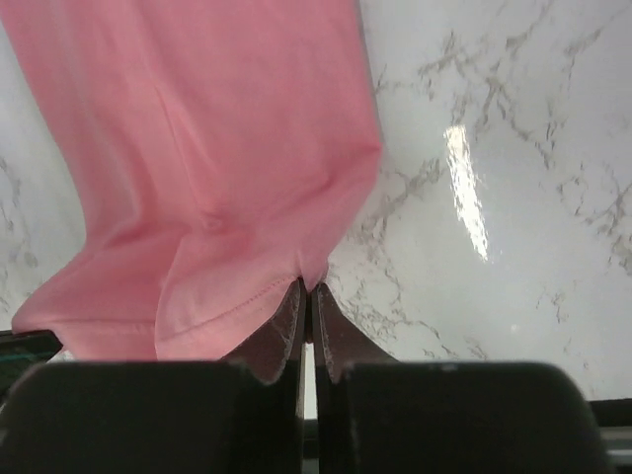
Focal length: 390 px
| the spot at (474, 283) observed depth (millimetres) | 227 |
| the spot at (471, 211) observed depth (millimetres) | 215 |
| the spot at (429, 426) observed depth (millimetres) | 30 |
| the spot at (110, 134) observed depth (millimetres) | 242 |
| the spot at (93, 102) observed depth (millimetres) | 239 |
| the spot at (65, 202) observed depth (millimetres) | 278 |
